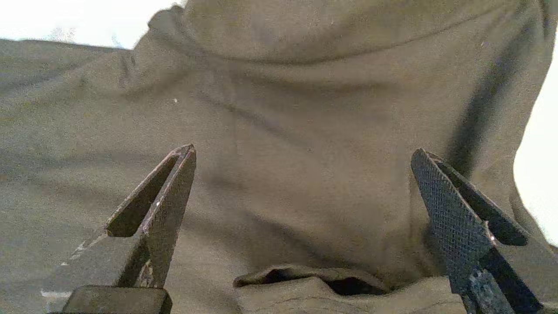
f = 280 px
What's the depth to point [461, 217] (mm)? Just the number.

80

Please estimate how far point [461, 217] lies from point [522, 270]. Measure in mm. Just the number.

19

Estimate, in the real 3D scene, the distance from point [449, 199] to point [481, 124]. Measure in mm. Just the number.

137

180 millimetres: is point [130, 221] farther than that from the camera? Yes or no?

No.

